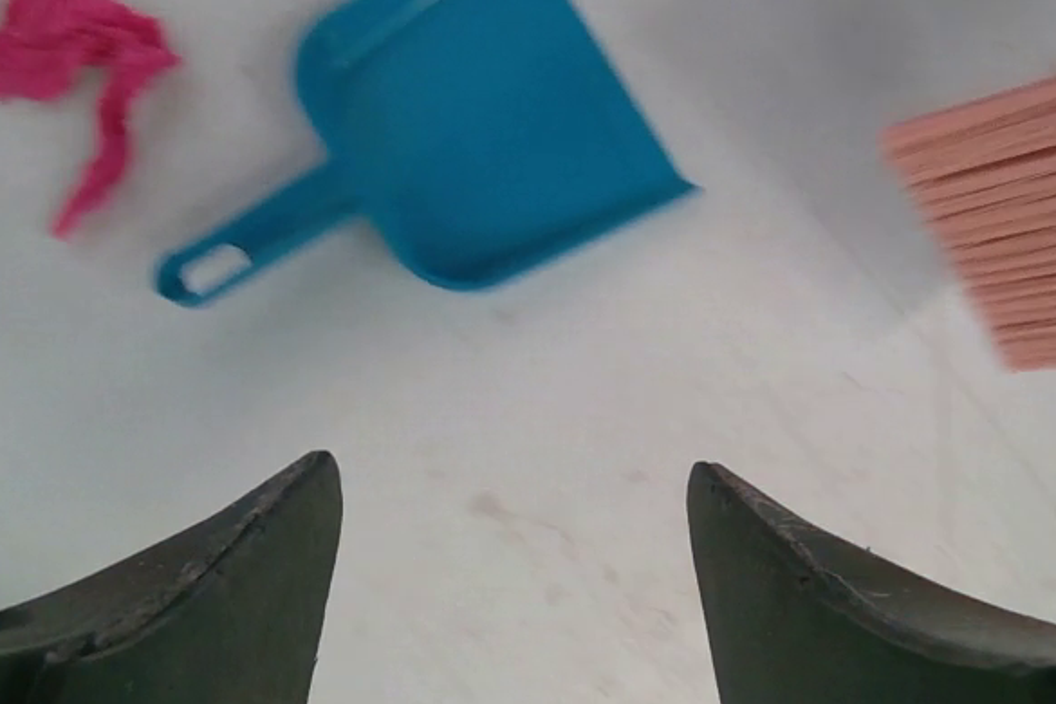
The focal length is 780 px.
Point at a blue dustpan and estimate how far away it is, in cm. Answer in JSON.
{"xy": [495, 152], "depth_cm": 29.2}
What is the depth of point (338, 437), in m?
0.285
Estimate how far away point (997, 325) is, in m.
0.225
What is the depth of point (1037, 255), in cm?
20.0
